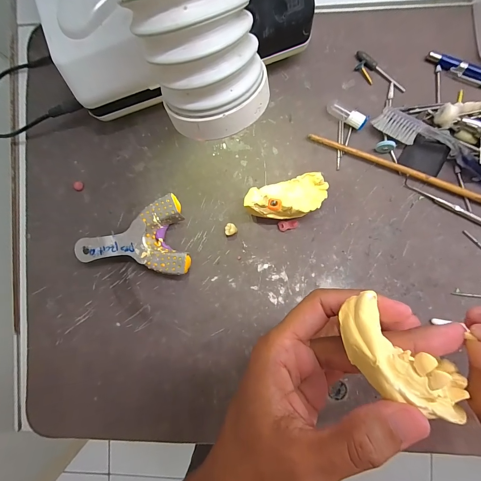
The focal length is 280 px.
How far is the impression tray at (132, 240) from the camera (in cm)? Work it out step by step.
Edges: (74, 254), (189, 254)
Real size ≈ 10.4 cm
Size in the image = 189 - 74 = 115 px
Depth = focal length · real size / size in the image = 280 · 10.4 / 115 = 25.3 cm
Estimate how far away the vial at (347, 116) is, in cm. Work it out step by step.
Edges: (327, 104), (365, 124)
Real size ≈ 3.7 cm
Size in the image = √((365 - 327)² + (124 - 104)²) = 43 px
Depth = focal length · real size / size in the image = 280 · 3.7 / 43 = 24.1 cm
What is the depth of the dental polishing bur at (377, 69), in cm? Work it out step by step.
Edges: (356, 52), (405, 91)
Real size ≈ 5.5 cm
Size in the image = √((405 - 356)² + (91 - 52)²) = 63 px
Depth = focal length · real size / size in the image = 280 · 5.5 / 63 = 24.4 cm
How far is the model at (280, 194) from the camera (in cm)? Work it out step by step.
Edges: (245, 208), (329, 185)
Real size ≈ 7.5 cm
Size in the image = √((329 - 245)² + (208 - 185)²) = 87 px
Depth = focal length · real size / size in the image = 280 · 7.5 / 87 = 24.1 cm
